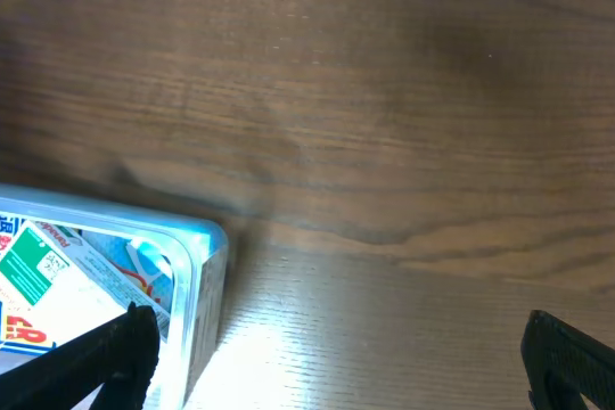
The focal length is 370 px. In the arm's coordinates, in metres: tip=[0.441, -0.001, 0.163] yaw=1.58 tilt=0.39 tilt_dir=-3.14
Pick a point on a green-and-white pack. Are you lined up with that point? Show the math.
Green-and-white pack: at (52, 279)
Spot straight below the gripper: (340, 242)
Offset right in the picture ≈ -0.165 m
Offset up in the picture ≈ -0.014 m
Picture right, in the arm's axes = (cos(yaw), sin(yaw)) = (cos(1.58), sin(1.58)) = (-0.009, 1.000)
Picture up, in the arm's axes = (-sin(yaw), cos(yaw)) = (-1.000, -0.009)
Move = offset right · picture right + offset up · picture up = -0.165 · (-0.009, 1.000) + (-0.014) · (-1.000, -0.009) = (0.015, -0.165) m
Goal = tip + move = (0.441, -0.001) + (0.015, -0.165) = (0.456, -0.166) m
Length of the move = √(0.015² + (-0.165)²) = 0.166 m
Lined up (within 0.02 m)? 0.166 ≥ 0.02, so no
